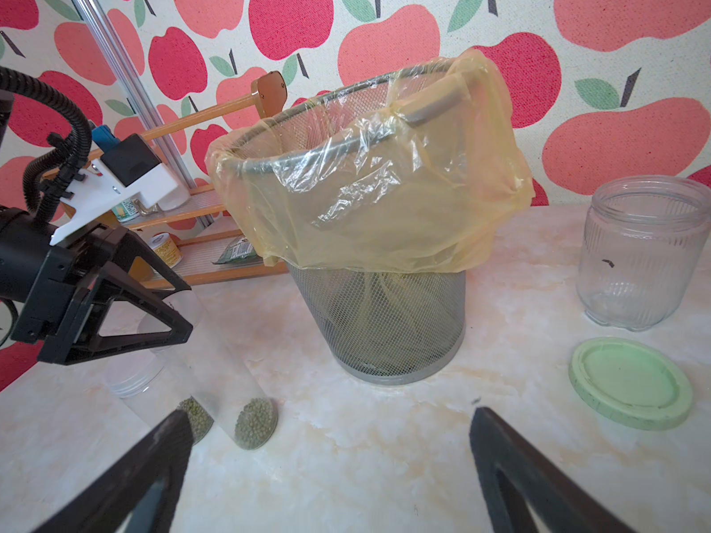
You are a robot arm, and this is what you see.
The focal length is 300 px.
Question: In normalised coordinates running from -1 at the right edge to +1 at the left edge, is the jar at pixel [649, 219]'s horizontal coordinate positive or negative? Format: JSON
Answer: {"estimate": "negative"}

Question: Does a leftward nudge carry the pale green round lid toward the centre or away from the centre of the image? Format: JSON
Answer: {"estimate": "toward the centre"}

Question: Suppose the picture is rotated 180 degrees. Which side of the gripper would the pale green round lid then be on, right or left? Format: JSON
Answer: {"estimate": "left"}

Question: Would the jar have to move rightward in the picture to reach its centre? Format: JSON
Answer: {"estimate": "no"}

